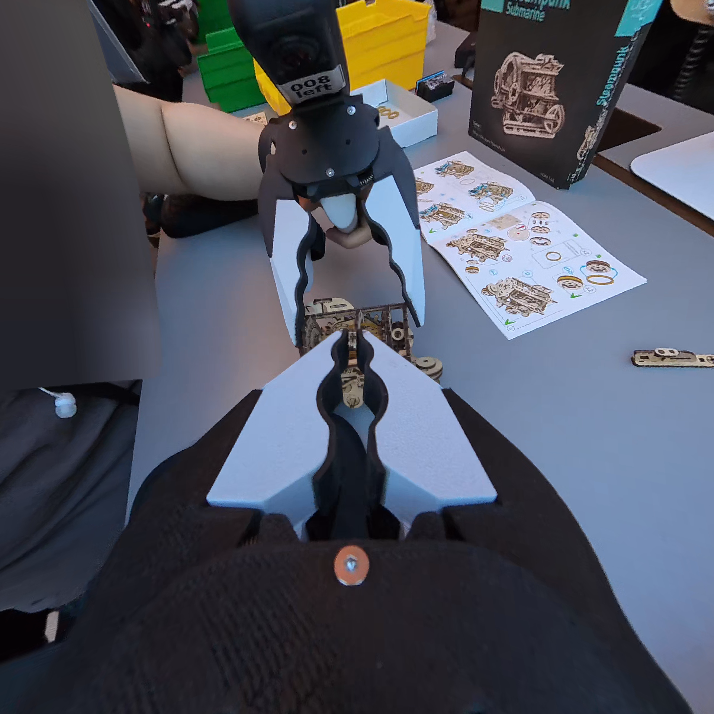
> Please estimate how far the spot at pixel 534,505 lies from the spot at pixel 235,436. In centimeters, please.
I get 7.2 centimetres.
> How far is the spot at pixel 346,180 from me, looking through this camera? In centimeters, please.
It's 20.5 centimetres away.
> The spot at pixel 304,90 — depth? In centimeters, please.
18.6 centimetres from the camera.
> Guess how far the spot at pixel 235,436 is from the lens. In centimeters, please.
It's roughly 7.9 centimetres from the lens.
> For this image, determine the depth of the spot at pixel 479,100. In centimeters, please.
Looks like 41.1 centimetres.
